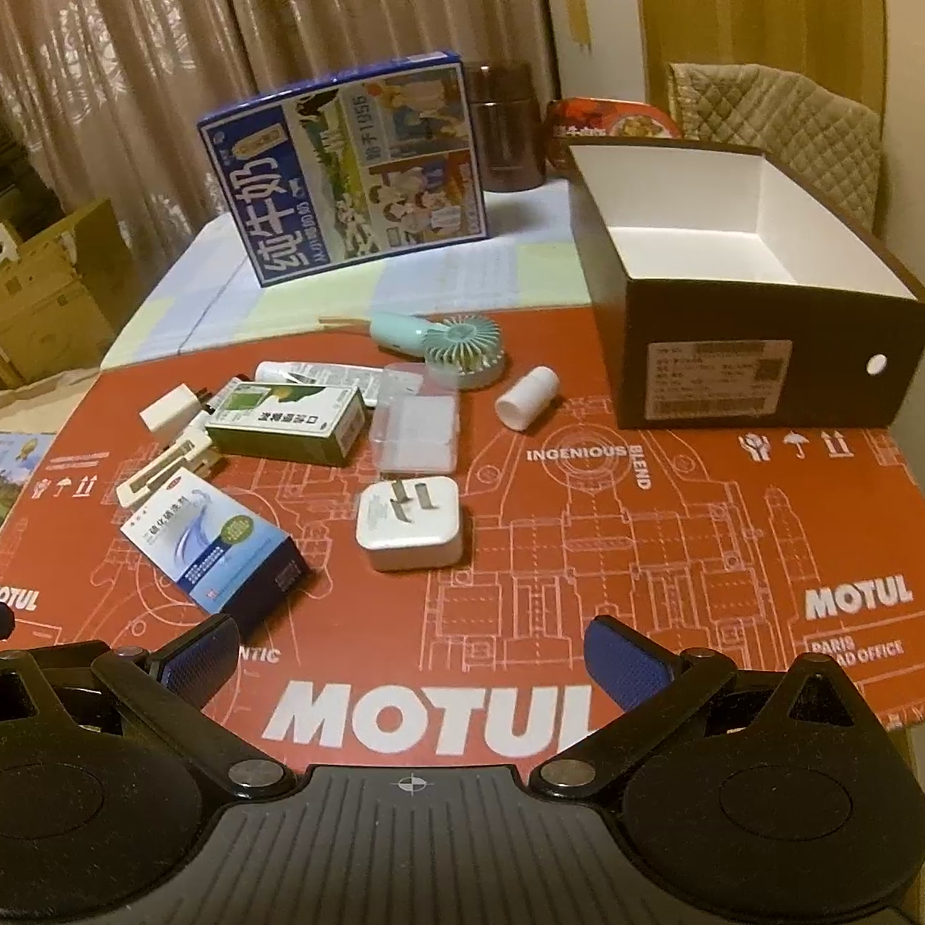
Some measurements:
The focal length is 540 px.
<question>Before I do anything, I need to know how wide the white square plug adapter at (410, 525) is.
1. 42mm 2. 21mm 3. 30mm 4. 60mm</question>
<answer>4</answer>
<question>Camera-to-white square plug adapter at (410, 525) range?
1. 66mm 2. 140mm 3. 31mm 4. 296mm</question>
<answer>4</answer>
